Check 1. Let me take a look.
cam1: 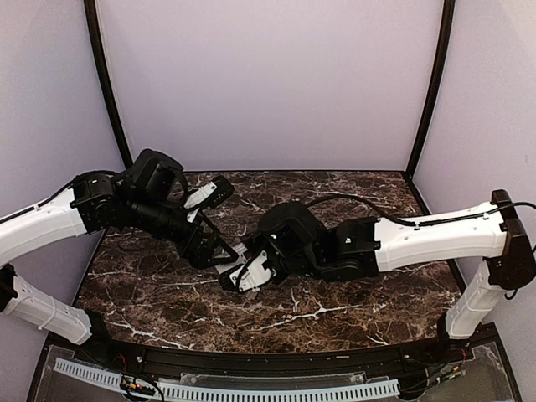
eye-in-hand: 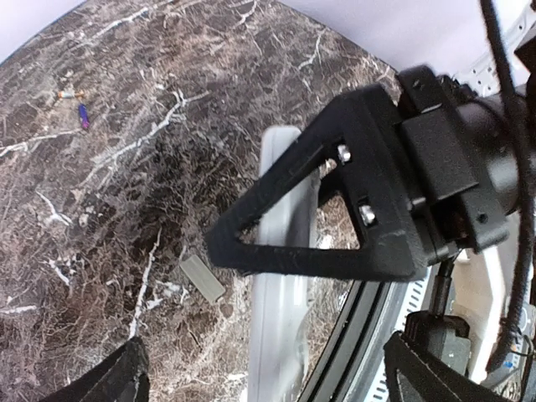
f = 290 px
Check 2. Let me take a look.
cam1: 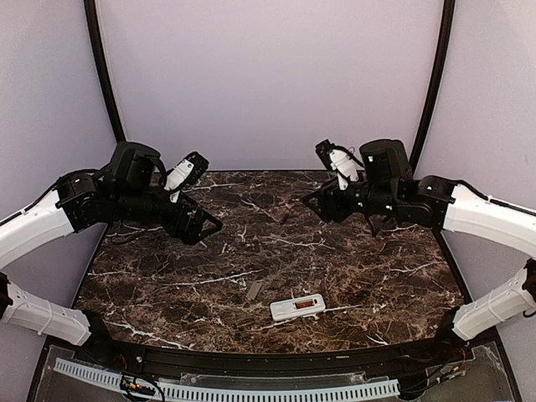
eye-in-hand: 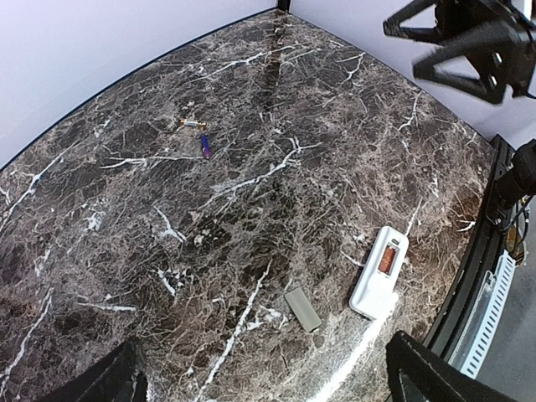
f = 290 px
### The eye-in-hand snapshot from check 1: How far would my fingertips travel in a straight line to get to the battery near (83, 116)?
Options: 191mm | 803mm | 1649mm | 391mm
391mm

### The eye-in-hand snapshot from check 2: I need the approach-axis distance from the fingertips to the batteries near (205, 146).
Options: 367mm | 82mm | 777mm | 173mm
367mm

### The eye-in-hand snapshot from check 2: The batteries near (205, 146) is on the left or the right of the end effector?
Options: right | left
left

